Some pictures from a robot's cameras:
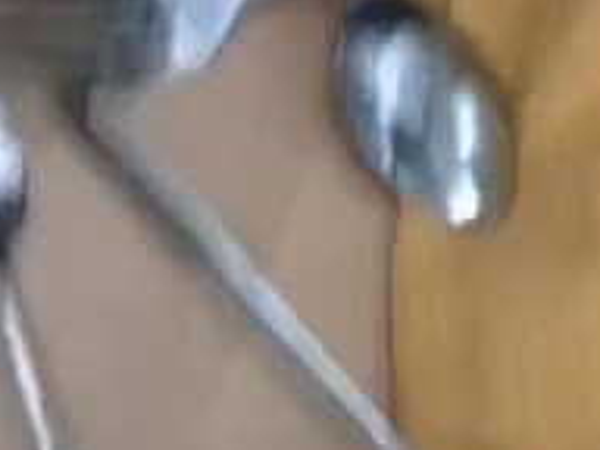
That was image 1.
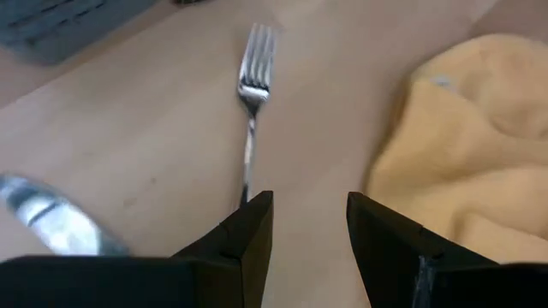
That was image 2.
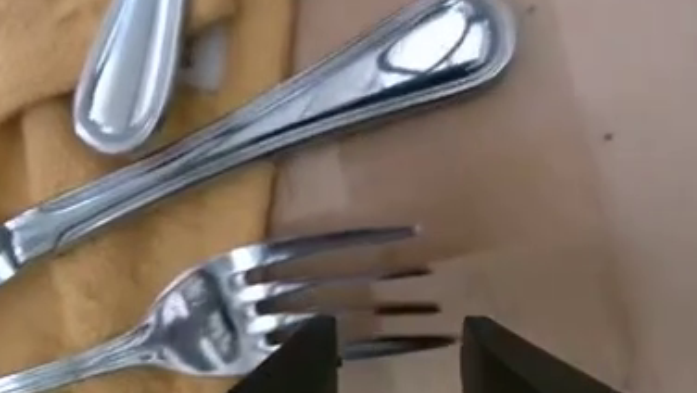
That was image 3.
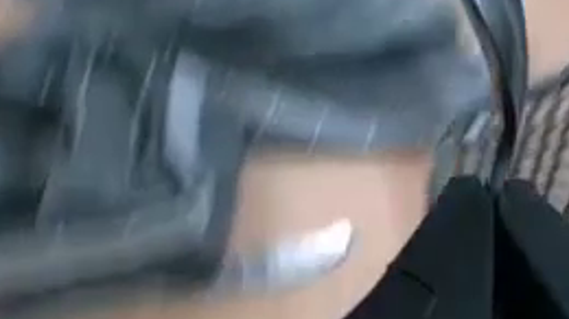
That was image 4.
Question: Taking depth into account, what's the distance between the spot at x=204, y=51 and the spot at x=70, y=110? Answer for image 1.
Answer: ~1.3 inches

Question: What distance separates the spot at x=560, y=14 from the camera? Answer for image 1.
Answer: ~9.6 inches

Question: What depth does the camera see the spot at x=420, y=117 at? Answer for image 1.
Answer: ~9.6 inches

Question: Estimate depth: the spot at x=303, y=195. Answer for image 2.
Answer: ~7.3 inches

